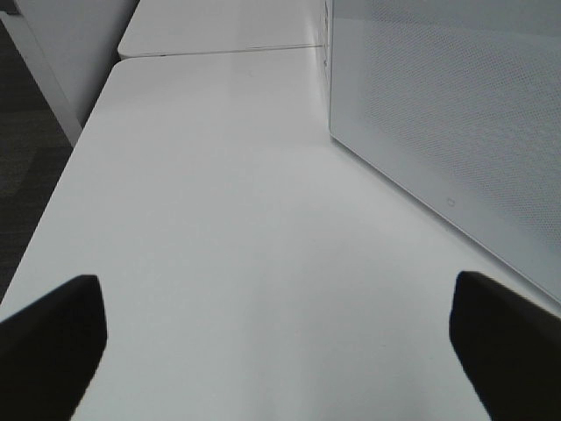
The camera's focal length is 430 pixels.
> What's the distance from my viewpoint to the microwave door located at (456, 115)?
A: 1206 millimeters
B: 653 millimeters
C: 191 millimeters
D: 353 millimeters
D
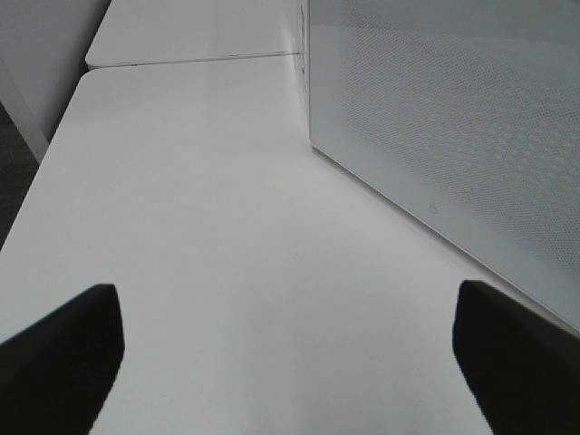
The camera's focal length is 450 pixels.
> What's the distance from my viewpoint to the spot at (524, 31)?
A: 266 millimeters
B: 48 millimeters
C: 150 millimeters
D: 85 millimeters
A
